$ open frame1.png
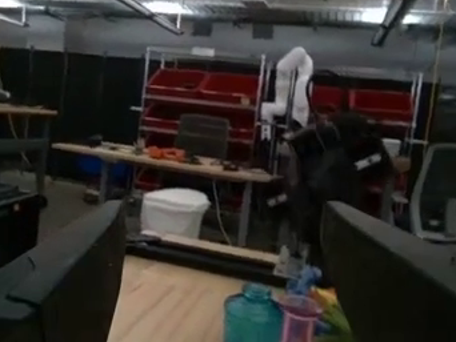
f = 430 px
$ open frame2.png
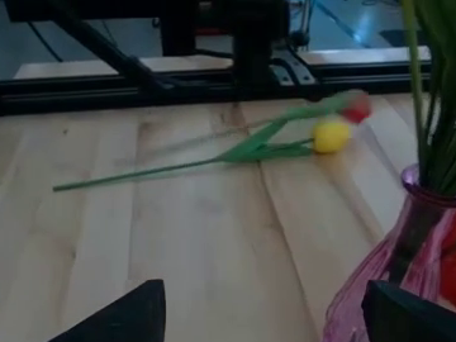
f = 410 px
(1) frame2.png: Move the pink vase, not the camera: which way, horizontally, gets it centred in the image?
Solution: Left.
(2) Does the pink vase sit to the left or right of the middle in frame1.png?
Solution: Right.
